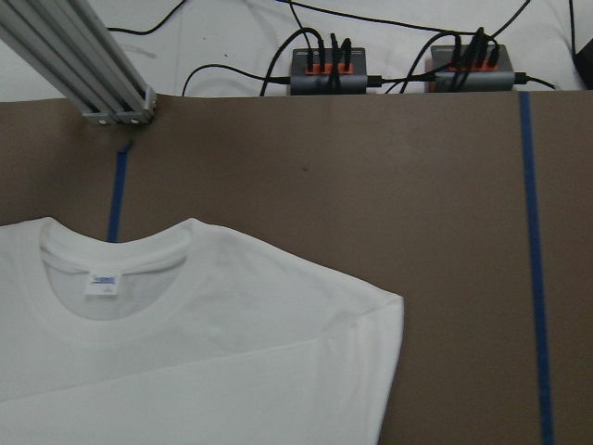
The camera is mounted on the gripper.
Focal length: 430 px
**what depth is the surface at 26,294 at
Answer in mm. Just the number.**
407

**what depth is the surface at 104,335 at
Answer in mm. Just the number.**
395

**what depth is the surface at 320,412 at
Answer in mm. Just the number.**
372

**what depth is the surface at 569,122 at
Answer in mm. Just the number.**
421

